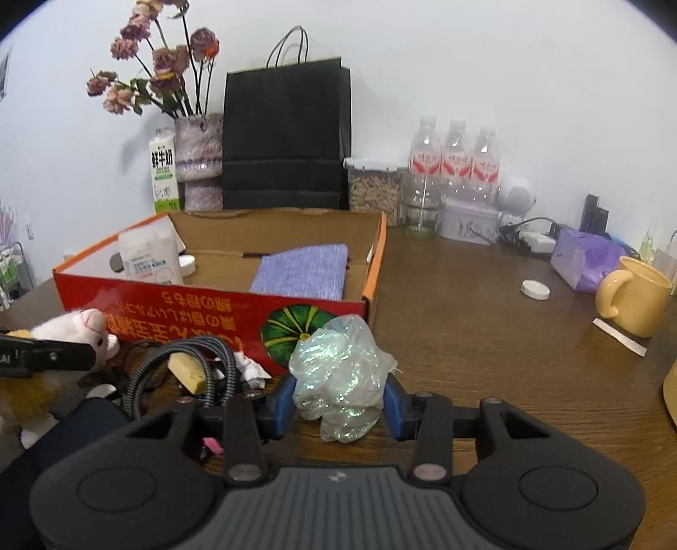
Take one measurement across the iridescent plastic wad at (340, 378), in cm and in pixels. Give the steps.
Real span ≈ 4.8 cm
Endpoints: (308, 337), (375, 422)
Span in the image = sqrt((375 - 308)^2 + (422 - 337)^2) = 108 px
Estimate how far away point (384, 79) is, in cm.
52.6
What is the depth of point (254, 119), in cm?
52.3
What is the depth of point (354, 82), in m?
0.543
